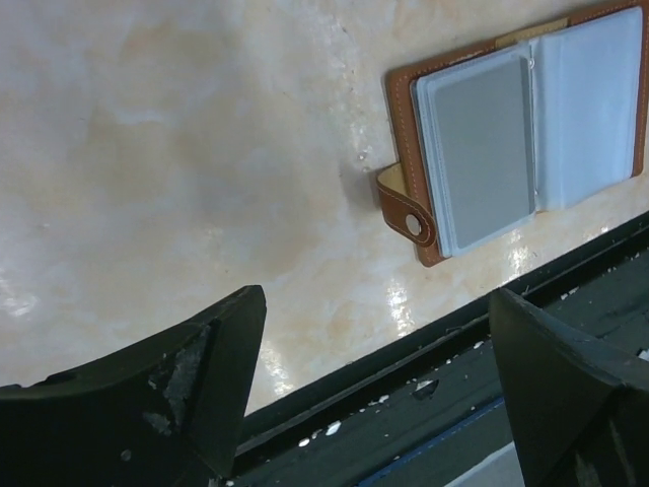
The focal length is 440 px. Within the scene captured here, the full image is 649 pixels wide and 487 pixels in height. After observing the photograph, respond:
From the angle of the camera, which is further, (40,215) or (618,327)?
(618,327)

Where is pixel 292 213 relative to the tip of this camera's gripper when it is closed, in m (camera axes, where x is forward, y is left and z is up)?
(0.052, 0.031, 0.033)

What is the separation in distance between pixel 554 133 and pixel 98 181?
0.212 meters

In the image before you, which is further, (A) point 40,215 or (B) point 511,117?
(B) point 511,117

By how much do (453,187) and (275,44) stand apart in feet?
0.345

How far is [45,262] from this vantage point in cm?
17.4

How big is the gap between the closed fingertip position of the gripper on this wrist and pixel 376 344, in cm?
11.0

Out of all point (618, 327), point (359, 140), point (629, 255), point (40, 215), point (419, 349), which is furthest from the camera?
point (618, 327)

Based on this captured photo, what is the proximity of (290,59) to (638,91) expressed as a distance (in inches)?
7.69

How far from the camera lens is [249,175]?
0.187 m

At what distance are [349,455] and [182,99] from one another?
0.744 ft

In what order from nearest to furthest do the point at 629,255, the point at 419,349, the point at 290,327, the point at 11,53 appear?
1. the point at 11,53
2. the point at 290,327
3. the point at 419,349
4. the point at 629,255

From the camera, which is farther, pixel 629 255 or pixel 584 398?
pixel 629 255

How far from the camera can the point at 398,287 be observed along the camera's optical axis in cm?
23.9

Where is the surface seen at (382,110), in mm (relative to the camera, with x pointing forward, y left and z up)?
(196, -27, 60)

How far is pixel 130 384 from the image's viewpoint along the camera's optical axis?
7.5 centimetres

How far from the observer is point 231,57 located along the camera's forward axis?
167 mm

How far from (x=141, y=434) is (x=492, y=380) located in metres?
0.278

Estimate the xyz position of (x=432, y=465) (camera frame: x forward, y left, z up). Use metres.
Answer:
(0.307, -0.078, -0.160)

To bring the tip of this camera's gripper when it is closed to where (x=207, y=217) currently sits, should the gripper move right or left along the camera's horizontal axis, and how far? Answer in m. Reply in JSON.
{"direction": "left", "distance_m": 0.065}

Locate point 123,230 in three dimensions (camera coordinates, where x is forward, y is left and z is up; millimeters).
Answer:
(179, 77, 5)

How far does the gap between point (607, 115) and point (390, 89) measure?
13.1cm

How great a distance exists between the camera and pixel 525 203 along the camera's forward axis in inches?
9.16

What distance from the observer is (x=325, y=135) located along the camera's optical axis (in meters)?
0.191

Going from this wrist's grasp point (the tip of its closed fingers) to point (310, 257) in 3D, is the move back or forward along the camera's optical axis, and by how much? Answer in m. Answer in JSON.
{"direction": "forward", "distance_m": 0.064}

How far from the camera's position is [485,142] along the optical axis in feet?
0.683

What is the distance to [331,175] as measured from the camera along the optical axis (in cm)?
20.0
